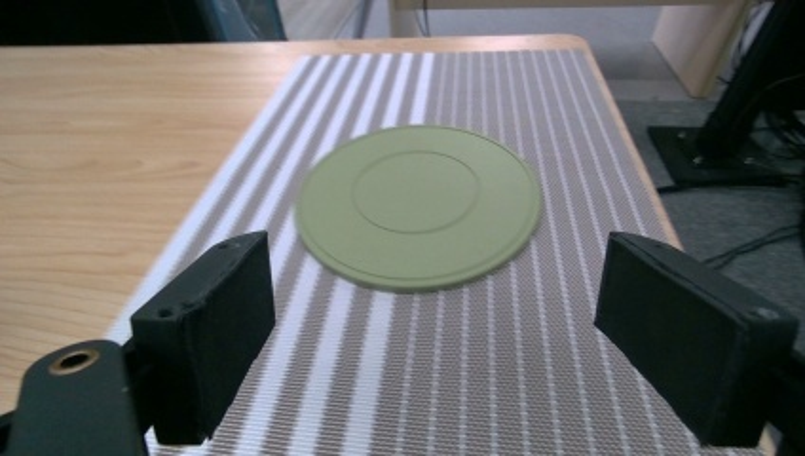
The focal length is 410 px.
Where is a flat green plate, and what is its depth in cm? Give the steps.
Pixel: (418, 208)
Edges: (297, 209), (540, 209)
Apparent size = 540 - 297 = 243 px
True size ≈ 15.5 cm
Depth = focal length · true size / apparent size = 410 · 15.5 / 243 = 26.2 cm
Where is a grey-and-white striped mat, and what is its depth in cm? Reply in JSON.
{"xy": [447, 363], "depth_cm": 19.3}
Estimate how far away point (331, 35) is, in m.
2.238
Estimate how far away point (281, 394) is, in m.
0.189
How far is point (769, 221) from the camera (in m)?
1.108
